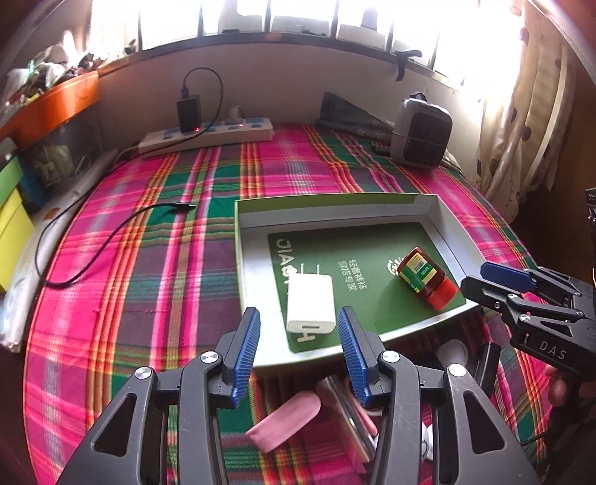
> Tell me the width of the white rectangular plastic wall charger near 311,305 in the real world.
About 33 mm across.
> Say the depth of the green box near 327,233.
I'd estimate 230 mm.
> how far is the green box near 327,233 from the white rectangular plastic wall charger near 311,305 in real life
Approximately 97 mm.
> The white rectangular plastic wall charger near 311,305 vs the power strip, which is nearer the lens?
The white rectangular plastic wall charger, I think.
